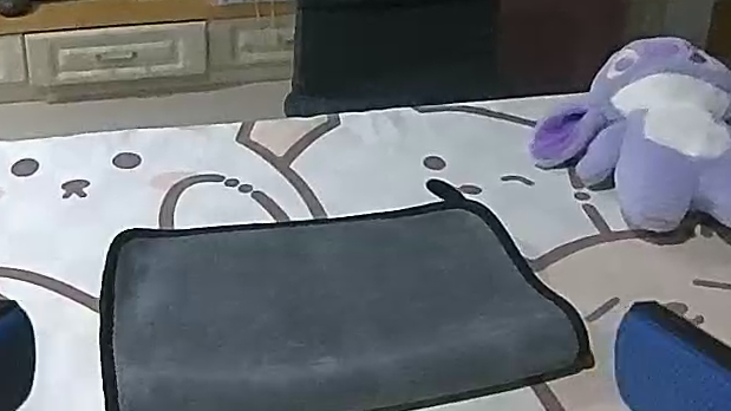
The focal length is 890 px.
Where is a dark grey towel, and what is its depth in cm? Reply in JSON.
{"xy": [265, 326], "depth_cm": 55.7}
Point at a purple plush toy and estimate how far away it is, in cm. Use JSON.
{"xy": [671, 124], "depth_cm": 69.7}
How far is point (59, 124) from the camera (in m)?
2.23
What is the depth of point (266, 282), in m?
0.60
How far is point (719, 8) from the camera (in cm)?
271.3
